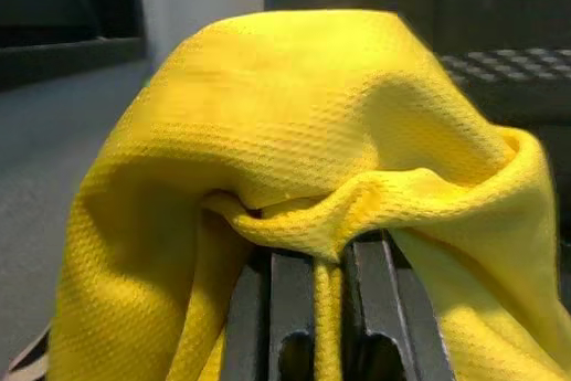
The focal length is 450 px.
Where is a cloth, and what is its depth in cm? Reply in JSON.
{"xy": [298, 131], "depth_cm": 7.9}
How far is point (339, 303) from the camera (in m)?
0.077
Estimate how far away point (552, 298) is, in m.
0.117
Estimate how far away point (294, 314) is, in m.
0.069
